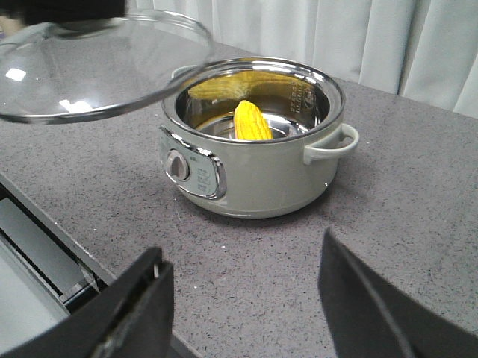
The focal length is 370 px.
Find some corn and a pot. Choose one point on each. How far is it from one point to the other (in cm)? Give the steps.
Corn: pixel (251, 127), depth ≈ 49.5 cm
Pot: pixel (252, 179), depth ≈ 41.6 cm
Gap across the image ≈ 6.9 cm
Depth gap = 49.5 - 41.6 = 7.9 cm
Straight-line distance = sqrt(gap across the image^2 + depth gap^2) = sqrt(6.9^2 + 7.9^2) = 10.5 cm
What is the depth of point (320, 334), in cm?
36.2
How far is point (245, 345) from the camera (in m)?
0.355
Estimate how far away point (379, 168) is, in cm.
56.9
